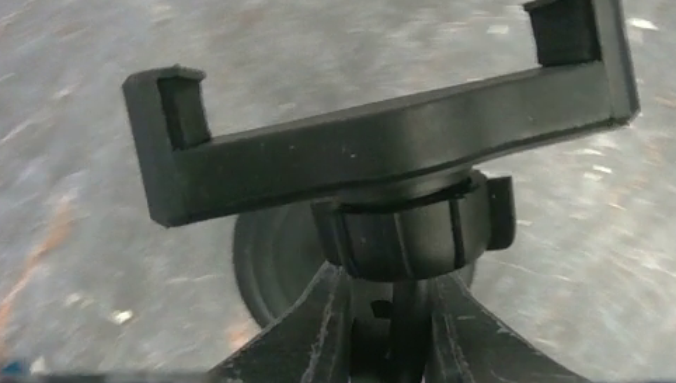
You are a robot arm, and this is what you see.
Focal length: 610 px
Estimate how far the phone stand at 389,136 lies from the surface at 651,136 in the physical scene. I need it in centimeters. Approx. 23.5 cm
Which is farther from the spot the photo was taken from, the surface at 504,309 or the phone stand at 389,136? The surface at 504,309
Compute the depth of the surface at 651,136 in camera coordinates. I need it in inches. Approx. 11.0 in
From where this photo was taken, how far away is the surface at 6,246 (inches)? Approx. 11.8 in
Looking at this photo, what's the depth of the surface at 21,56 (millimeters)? Approx. 293 mm
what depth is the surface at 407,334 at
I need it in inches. Approx. 4.5 in
